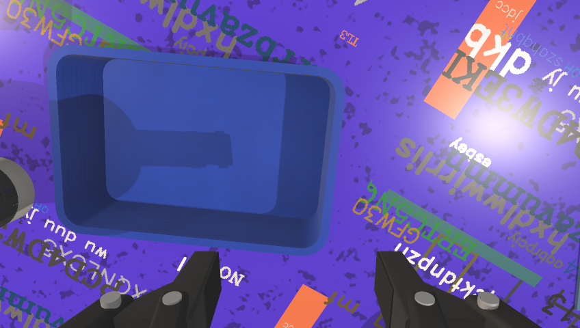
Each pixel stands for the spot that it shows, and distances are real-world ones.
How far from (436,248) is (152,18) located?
0.236 metres

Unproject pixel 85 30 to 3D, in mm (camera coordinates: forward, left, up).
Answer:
(227, 127, 83)

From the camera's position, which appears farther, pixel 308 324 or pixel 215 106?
pixel 308 324

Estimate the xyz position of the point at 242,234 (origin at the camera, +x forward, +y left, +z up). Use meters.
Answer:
(0.213, 0.028, -0.041)

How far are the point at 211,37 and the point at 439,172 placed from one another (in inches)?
6.58

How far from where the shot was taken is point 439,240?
24.8cm

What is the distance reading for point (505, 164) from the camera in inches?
9.23

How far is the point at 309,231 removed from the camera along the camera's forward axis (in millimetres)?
222

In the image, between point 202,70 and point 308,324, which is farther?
point 308,324

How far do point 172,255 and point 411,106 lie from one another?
0.623ft

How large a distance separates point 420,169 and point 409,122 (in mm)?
32

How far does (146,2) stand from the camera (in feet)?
0.729

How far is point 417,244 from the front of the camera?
0.249 m

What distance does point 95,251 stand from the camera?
261 millimetres

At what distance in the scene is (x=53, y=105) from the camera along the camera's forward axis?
0.191 m

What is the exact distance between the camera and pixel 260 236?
21.3 cm
